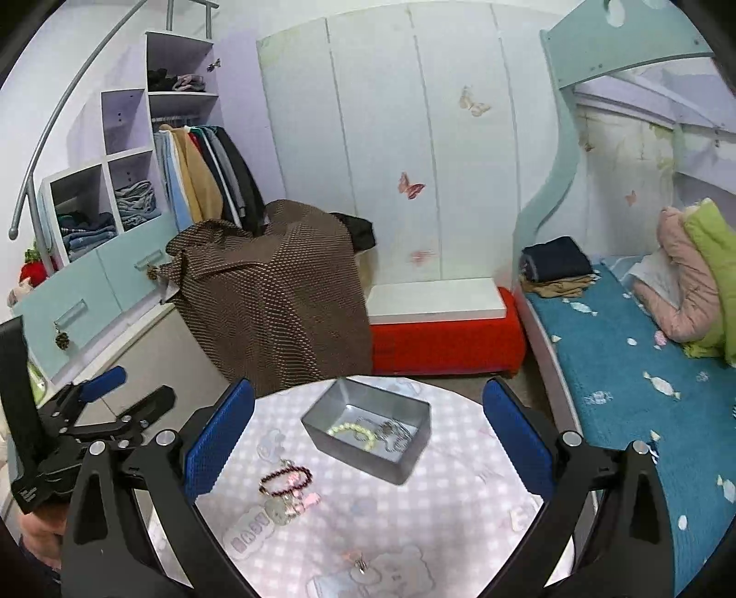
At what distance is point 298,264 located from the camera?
31.16 inches

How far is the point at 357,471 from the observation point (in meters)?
0.323

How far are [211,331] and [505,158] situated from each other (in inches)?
54.99

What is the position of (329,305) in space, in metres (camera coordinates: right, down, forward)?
(-0.126, 0.017, 0.930)

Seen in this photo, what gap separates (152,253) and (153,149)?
41.8 centimetres

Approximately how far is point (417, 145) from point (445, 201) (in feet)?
0.950

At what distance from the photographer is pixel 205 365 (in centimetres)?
93.9

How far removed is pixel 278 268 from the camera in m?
0.727

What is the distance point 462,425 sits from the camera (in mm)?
355

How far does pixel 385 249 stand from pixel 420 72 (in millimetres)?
889

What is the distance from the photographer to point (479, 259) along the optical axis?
1.328 metres

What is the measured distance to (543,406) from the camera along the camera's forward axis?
1.024m

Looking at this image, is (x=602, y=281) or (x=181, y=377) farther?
(x=602, y=281)

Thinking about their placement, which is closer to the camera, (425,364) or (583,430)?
(583,430)

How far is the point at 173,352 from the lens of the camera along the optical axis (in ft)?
2.613

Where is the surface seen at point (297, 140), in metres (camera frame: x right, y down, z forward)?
(-0.337, -0.773, 1.191)

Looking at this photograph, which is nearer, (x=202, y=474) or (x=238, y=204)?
(x=202, y=474)
